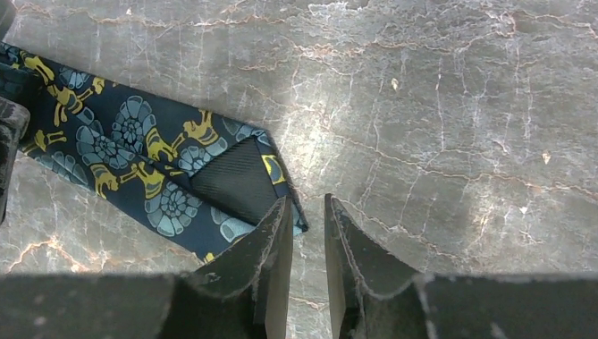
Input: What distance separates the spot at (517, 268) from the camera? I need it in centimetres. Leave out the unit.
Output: 16.6
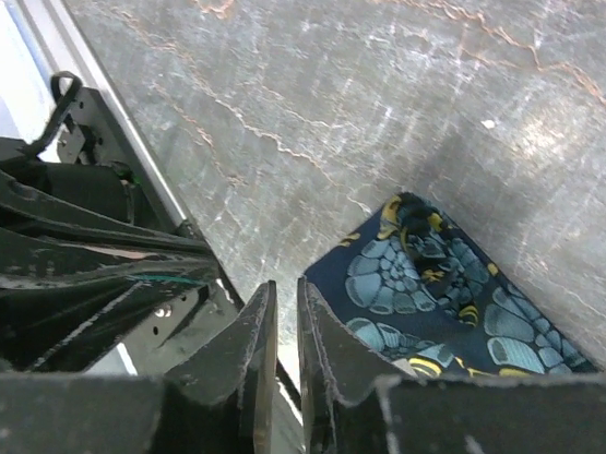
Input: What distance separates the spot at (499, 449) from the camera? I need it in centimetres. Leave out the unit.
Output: 3.1
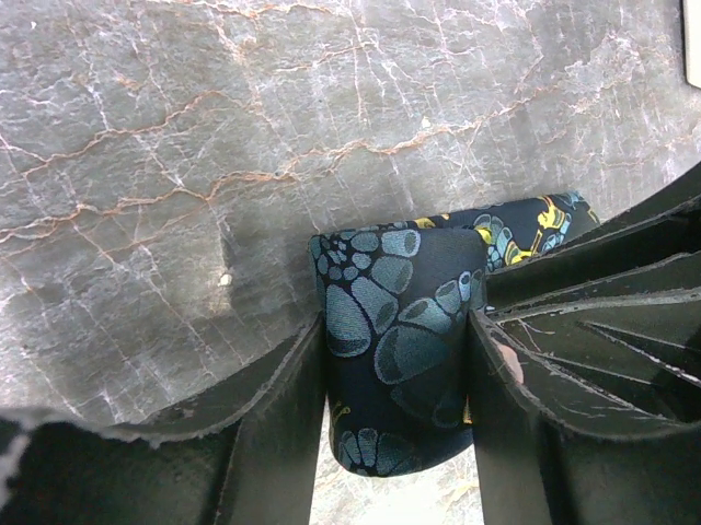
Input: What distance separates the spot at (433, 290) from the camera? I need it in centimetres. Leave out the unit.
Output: 12.1
